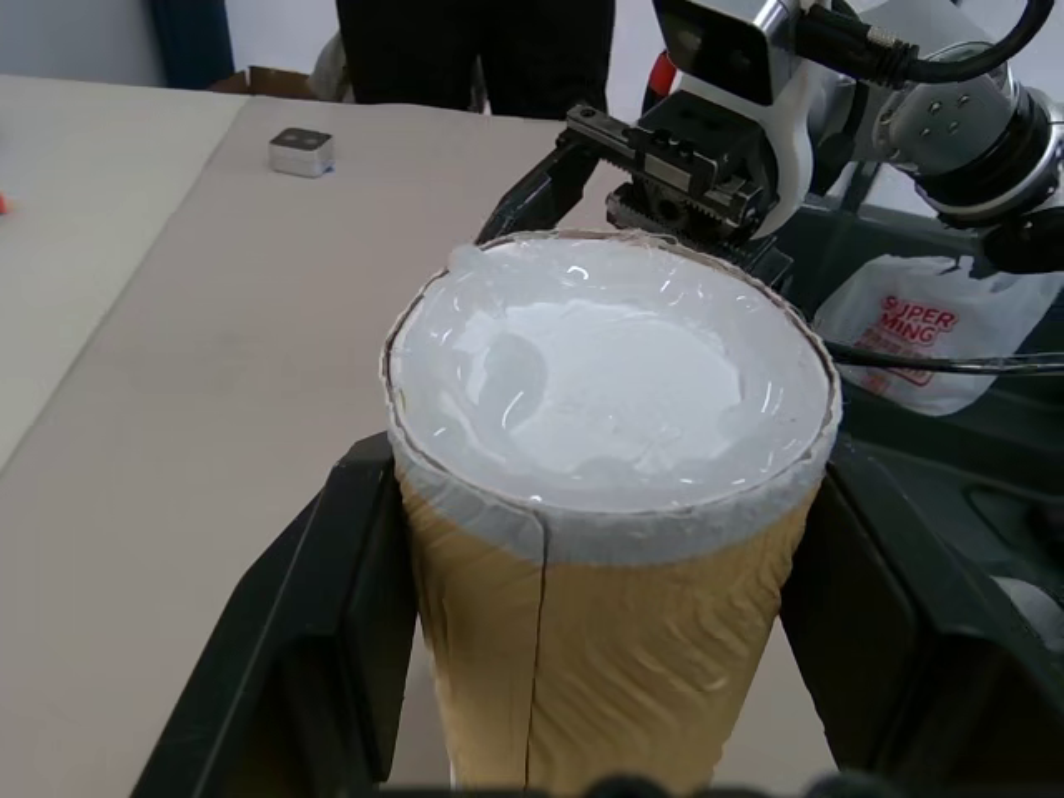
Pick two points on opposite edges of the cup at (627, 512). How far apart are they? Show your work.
Physical size ≈ 4.3 cm
Opposite edges: (406, 512), (807, 512)
Apparent size = 807 − 406 = 401 px
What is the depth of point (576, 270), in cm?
9.1
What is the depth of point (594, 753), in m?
0.078
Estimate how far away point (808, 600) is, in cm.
7.9
